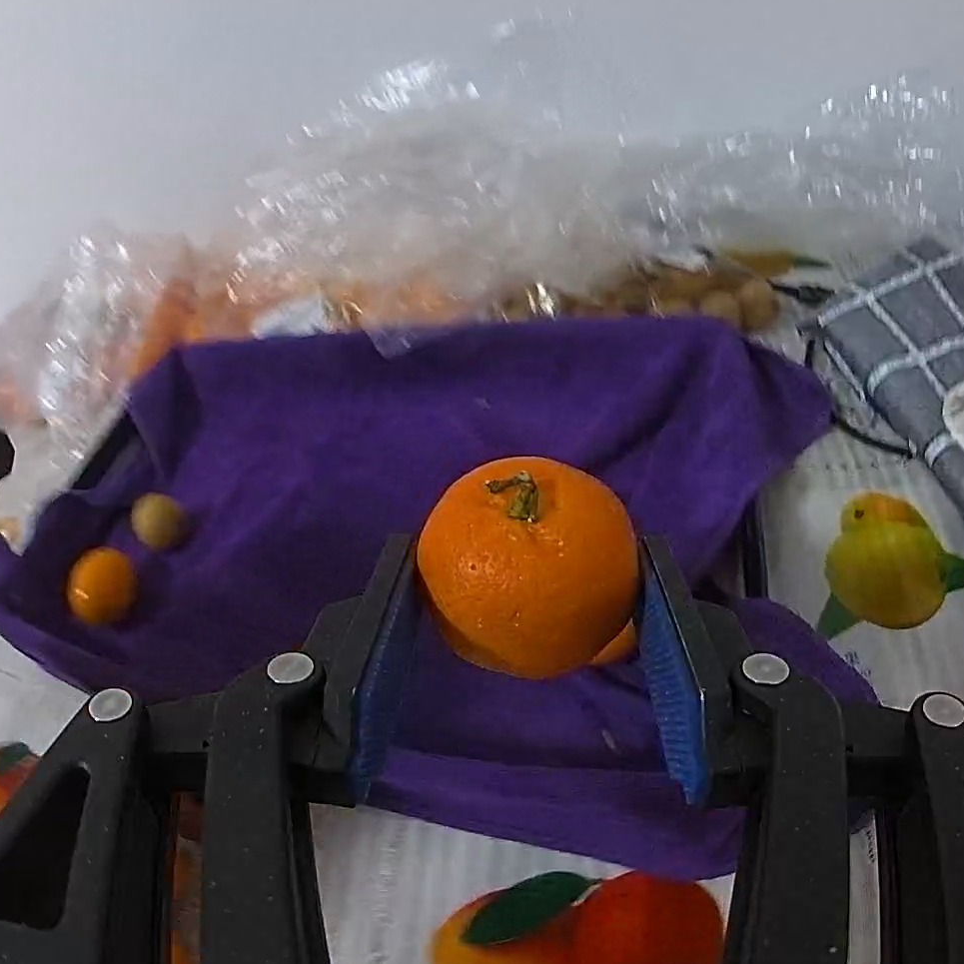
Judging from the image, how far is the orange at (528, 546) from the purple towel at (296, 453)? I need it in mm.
229 millimetres.
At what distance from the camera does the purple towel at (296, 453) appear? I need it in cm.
29.7 centimetres.
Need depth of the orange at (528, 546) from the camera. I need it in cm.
10.1 centimetres.
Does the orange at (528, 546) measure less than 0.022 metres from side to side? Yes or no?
No.
